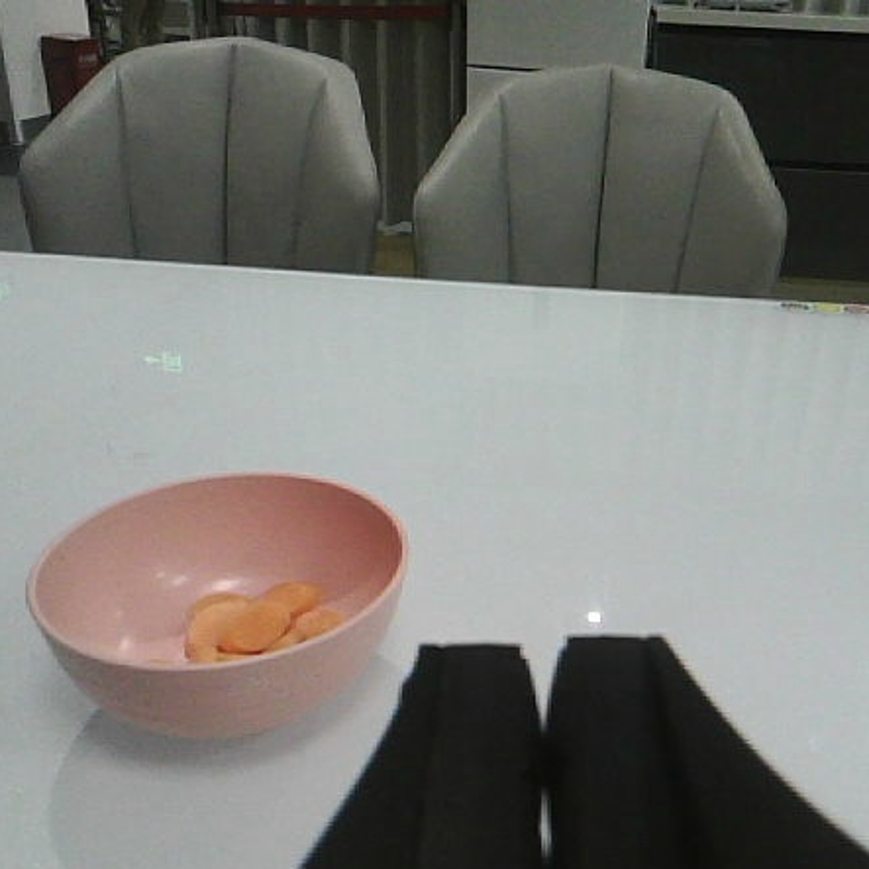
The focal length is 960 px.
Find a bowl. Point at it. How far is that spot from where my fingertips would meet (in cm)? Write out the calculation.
Where the fingertips would meet: at (545, 713), depth ≈ 11.7 cm
Bowl: at (114, 587), depth ≈ 36.9 cm
Ahead = object depth − fingertip depth = 36.9 − 11.7 = 25.2 cm
Right of the fingertips ≈ -15.7 cm
Down from the fingertips ≈ 2.1 cm
Total distance = √(ahead² + right² + down²) = √(25.2² + (-15.7)² + 2.1²) = 29.8 cm
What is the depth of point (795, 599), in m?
0.459
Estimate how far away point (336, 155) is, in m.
1.269
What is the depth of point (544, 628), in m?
0.428
